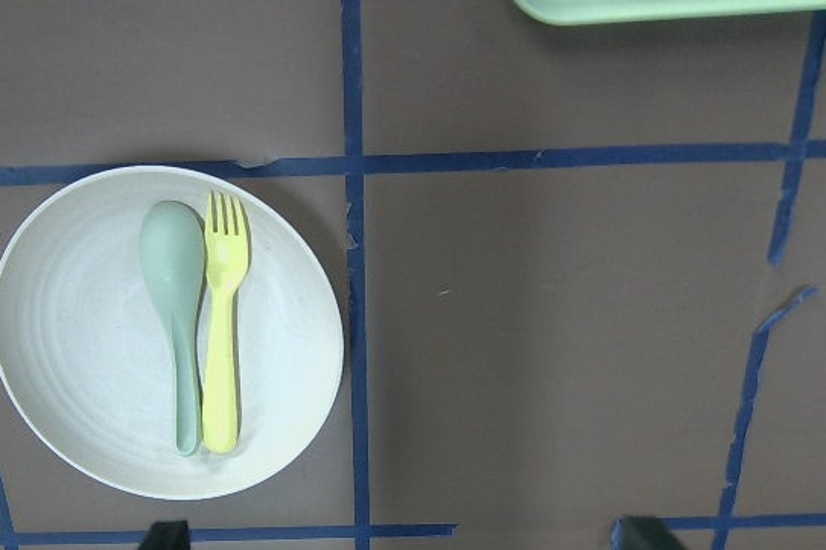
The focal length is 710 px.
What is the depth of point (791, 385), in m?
0.43
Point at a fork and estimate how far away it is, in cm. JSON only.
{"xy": [225, 224], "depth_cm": 38.7}
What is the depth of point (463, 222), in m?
0.40
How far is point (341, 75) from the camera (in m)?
0.37
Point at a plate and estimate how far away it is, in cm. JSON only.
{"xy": [81, 348], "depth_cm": 42.7}
